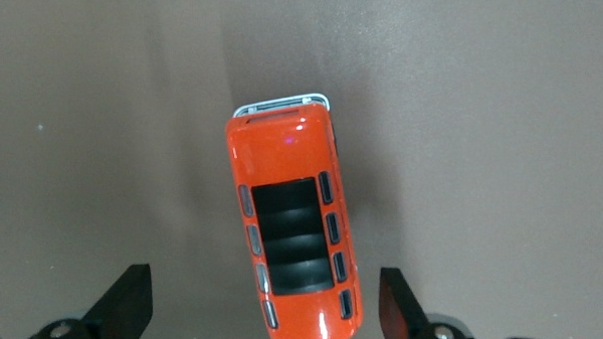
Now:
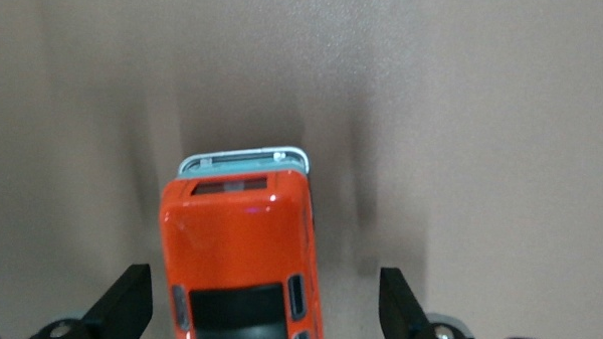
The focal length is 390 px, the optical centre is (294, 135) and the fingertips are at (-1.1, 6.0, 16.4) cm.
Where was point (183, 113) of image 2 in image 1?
[231, 76]
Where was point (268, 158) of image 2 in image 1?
[298, 102]
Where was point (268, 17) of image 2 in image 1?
out of view
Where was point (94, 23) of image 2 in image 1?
[161, 15]
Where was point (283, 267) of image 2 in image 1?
[314, 166]
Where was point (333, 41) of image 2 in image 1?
[340, 11]
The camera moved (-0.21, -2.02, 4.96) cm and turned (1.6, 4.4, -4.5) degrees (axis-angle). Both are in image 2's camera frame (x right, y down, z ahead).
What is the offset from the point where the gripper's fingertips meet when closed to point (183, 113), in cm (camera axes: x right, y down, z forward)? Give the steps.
Match in image 1: (231, 76)
Lens distortion: small
Corrected for the turn = (231, 76) rotated by (-1.6, -4.4, 4.5) degrees = (205, 80)
Shift in y = 80 - 113 = -33 px
Pixels from centre = 80 - 135 = -55 px
Depth = (focal length * move down - pixels from centre * move ahead) / shift = (390 * (-2.02) - (-55) * 4.96) / (-33) = (-787.8 - (-272.8)) / (-33) = -515 / (-33) = 15.6 cm
Right of the camera = (x - centre x) * depth / focal length = (183 - 294) * 15.6 / 390 = -4.4 cm
Down from the camera = (y - centre y) * depth / focal length = (113 - 135) * 15.6 / 390 = -0.9 cm
Offset = (right, down, depth) - fingertips = (-4.4, -0.9, 15.6) - (-1.1, 6.0, 16.4) = (-3.3, -6.9, -0.8) cm
Between the fingers? no
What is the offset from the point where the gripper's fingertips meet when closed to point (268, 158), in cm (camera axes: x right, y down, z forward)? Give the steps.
Match in image 1: (298, 102)
Lens distortion: small
Corrected for the turn = (298, 102) rotated by (-1.6, -4.4, 4.5) degrees = (270, 112)
Shift in y = 112 - 158 = -46 px
Pixels from centre = 112 - 135 = -23 px
Depth = (focal length * move down - pixels from centre * move ahead) / shift = (390 * (-2.02) - (-23) * 4.96) / (-46) = (-787.8 - (-114.08)) / (-46) = -673.72 / (-46) = 14.6 cm
Right of the camera = (x - centre x) * depth / focal length = (268 - 294) * 14.6 / 390 = -1.0 cm
Down from the camera = (y - centre y) * depth / focal length = (158 - 135) * 14.6 / 390 = 0.9 cm
Offset = (right, down, depth) - fingertips = (-1.0, 0.9, 14.6) - (-1.1, 6.0, 16.4) = (0.1, -5.1, -1.8) cm
Between the fingers? no
